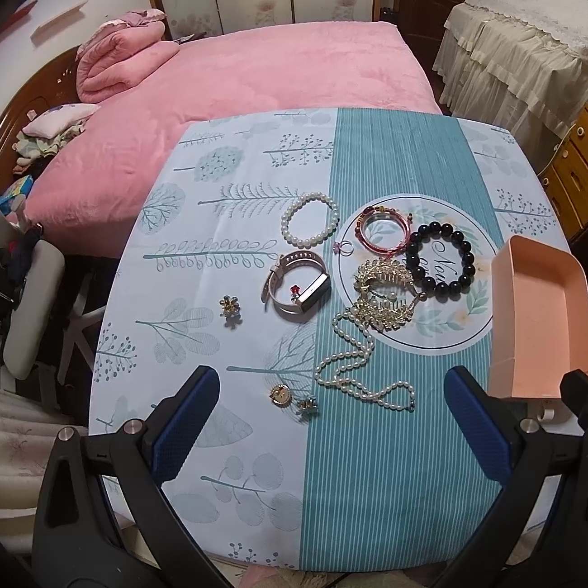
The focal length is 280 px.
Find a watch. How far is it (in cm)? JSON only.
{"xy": [305, 299], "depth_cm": 26.4}
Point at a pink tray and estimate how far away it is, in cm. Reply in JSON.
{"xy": [542, 307], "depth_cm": 27.4}
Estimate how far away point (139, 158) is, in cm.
62.3
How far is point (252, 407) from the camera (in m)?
0.240
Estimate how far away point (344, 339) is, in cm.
26.9
